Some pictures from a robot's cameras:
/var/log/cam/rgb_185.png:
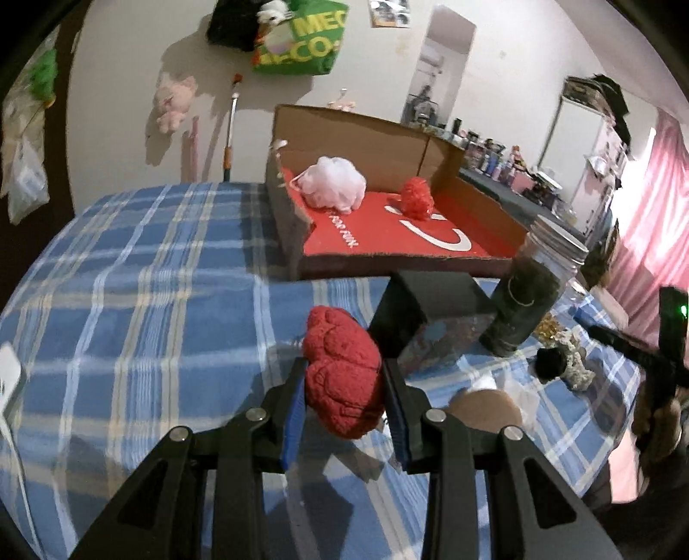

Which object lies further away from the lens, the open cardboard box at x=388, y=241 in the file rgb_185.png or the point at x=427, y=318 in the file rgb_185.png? The open cardboard box at x=388, y=241 in the file rgb_185.png.
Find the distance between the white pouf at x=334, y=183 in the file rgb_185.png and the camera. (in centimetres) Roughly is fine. 32 cm.
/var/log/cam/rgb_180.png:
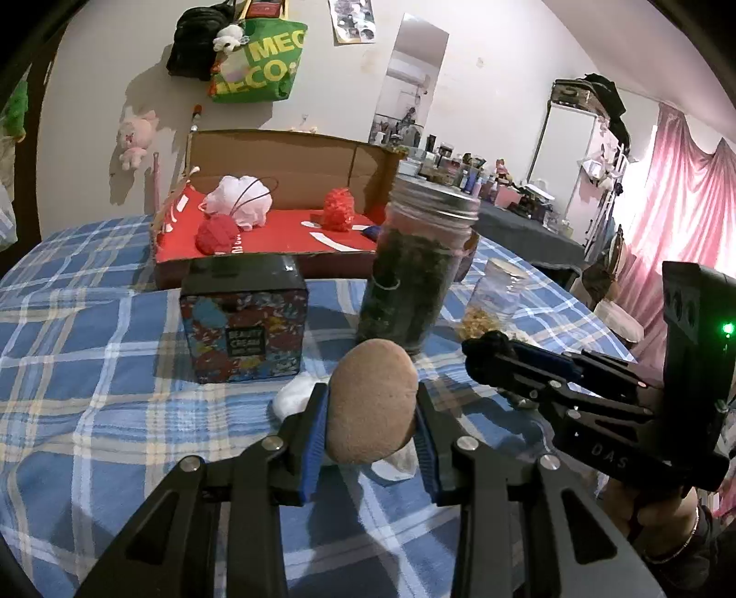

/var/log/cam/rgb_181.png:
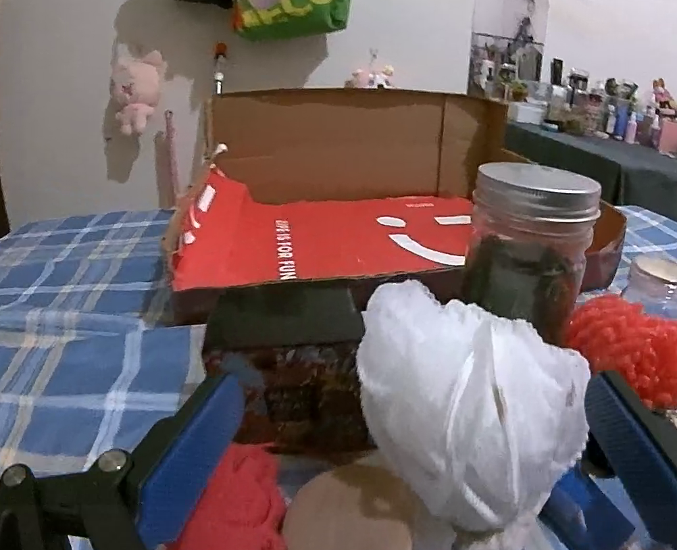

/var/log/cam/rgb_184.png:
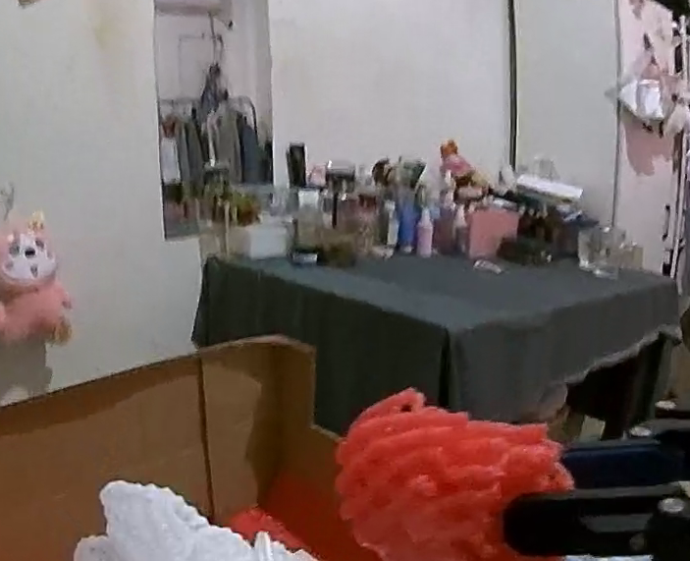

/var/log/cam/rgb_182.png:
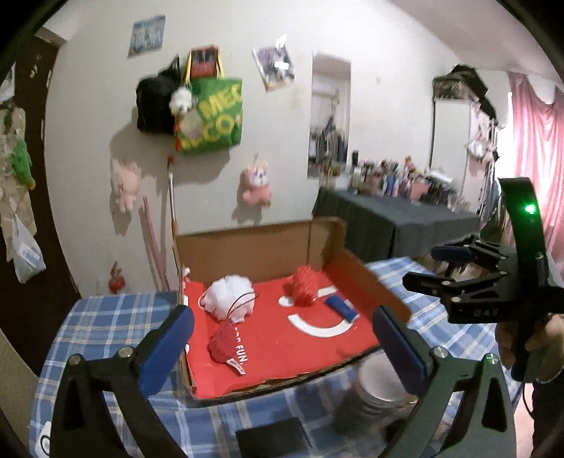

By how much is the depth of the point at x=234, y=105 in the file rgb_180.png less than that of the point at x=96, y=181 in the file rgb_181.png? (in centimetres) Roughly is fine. 42 cm.
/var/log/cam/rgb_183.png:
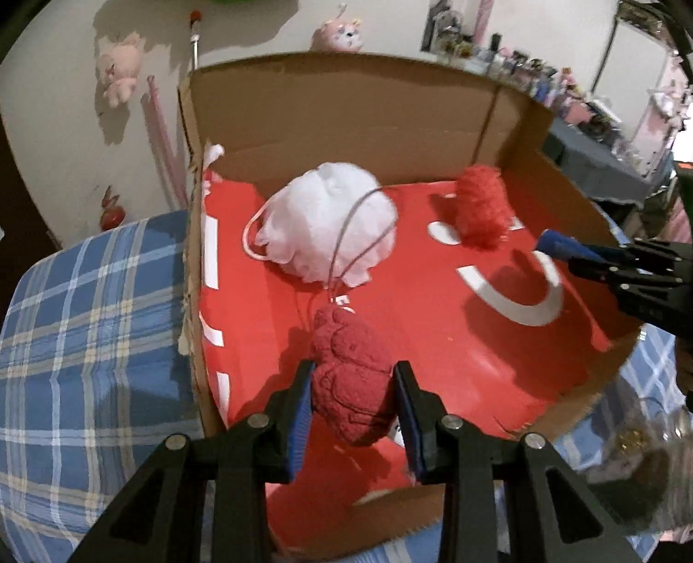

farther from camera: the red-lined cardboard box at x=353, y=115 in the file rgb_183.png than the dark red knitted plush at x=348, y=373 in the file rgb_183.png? Yes.
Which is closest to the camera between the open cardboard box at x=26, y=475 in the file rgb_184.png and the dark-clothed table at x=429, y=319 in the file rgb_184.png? The open cardboard box.
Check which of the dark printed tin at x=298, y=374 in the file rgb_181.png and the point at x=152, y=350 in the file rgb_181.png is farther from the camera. The point at x=152, y=350 in the file rgb_181.png.
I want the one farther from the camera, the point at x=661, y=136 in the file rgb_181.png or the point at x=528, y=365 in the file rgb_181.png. The point at x=661, y=136 in the file rgb_181.png.
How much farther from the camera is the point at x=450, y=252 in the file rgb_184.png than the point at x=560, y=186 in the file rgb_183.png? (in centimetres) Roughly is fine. 130 cm.
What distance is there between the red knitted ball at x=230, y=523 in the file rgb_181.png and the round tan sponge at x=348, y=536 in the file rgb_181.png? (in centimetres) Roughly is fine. 4 cm.
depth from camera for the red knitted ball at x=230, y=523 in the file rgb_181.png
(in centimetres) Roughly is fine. 12 cm.
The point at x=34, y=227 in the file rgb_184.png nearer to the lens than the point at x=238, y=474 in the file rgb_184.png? No.
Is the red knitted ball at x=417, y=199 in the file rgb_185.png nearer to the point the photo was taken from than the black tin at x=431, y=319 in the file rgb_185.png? No.
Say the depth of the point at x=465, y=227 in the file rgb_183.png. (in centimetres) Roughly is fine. 24 cm.
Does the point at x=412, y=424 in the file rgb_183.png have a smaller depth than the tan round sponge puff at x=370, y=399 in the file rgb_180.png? Yes.
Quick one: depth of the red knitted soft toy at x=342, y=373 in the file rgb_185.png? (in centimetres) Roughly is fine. 10 cm.
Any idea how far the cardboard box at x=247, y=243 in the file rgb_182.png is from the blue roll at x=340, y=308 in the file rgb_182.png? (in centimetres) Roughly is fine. 23 cm.
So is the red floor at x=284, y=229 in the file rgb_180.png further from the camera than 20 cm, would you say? Yes.
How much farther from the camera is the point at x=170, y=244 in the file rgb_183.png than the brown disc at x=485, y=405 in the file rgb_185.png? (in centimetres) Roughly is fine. 8 cm.
